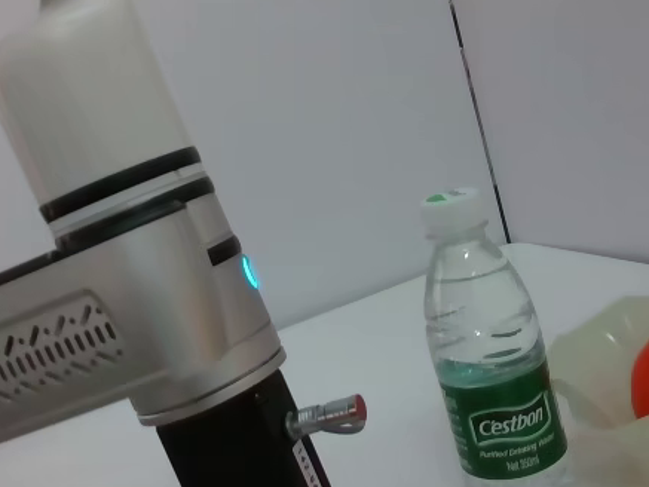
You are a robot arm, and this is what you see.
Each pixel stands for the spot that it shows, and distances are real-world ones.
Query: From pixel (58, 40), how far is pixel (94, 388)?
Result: I'd say 4.5 inches.
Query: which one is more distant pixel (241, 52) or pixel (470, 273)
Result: Probably pixel (241, 52).
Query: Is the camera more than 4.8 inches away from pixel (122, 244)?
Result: Yes
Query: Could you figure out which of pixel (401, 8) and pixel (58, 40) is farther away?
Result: My answer is pixel (401, 8).
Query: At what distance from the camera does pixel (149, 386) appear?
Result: Roughly 11.8 inches.
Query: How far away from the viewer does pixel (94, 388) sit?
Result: Pixel (94, 388) sits about 11.8 inches away.
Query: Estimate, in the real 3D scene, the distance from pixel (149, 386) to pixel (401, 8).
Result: Best guess: 28.9 inches.
